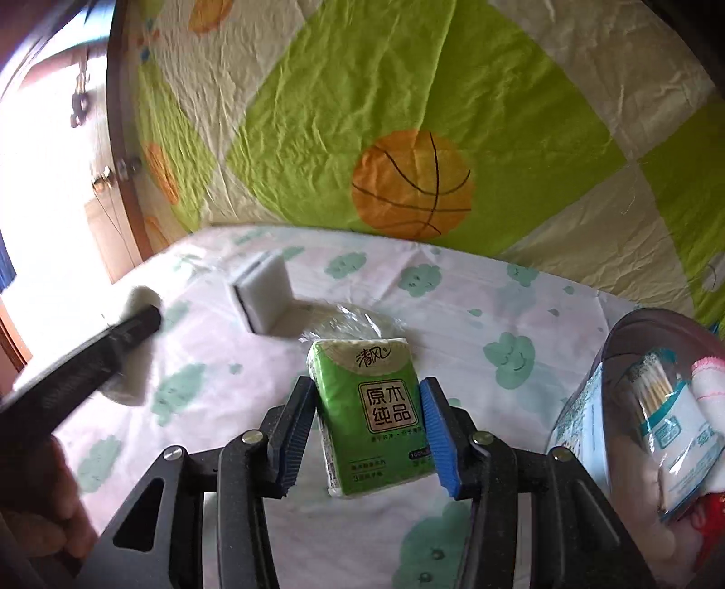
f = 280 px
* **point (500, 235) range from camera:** 29.5 cm.
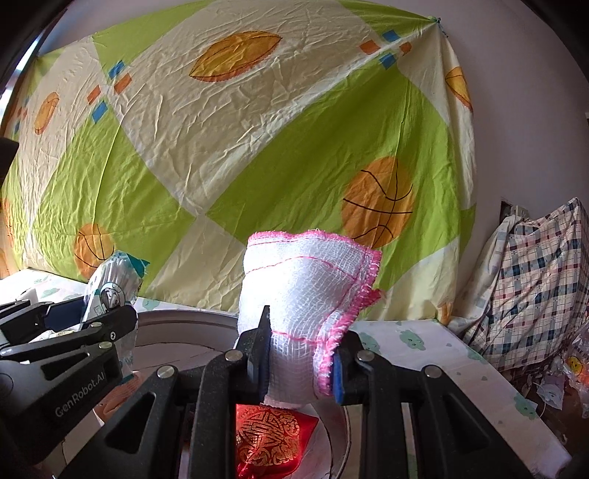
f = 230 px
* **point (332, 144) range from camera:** 33.7 cm.
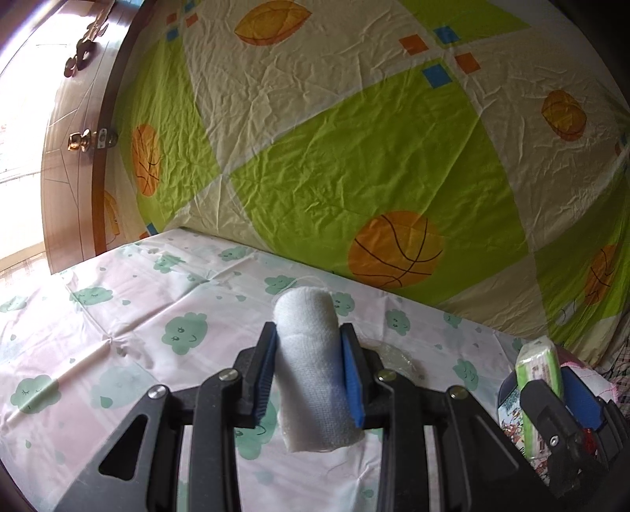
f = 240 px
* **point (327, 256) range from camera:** 40.3 cm.
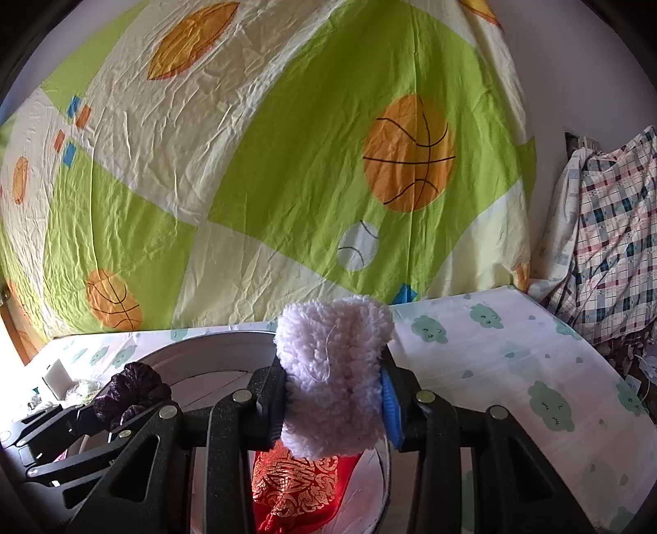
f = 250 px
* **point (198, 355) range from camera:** 24.5 cm.
